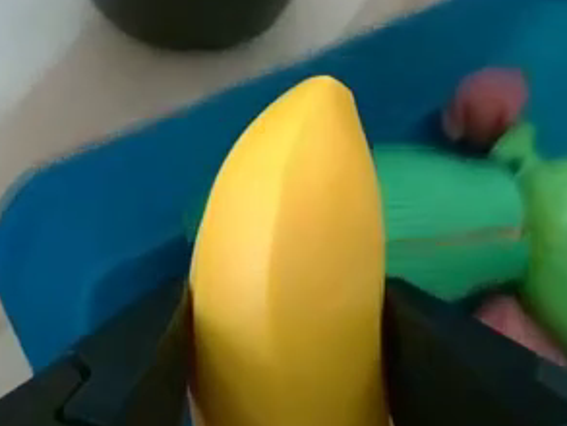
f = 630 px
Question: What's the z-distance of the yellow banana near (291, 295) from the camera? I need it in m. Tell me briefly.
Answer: About 0.090 m.

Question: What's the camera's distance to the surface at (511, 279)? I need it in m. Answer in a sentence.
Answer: The surface at (511, 279) sits about 0.191 m away.

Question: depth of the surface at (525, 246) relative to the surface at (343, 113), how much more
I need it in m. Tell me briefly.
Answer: Just about 0.083 m.

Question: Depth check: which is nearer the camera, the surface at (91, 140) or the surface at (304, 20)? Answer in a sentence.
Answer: The surface at (91, 140) is nearer the lens.

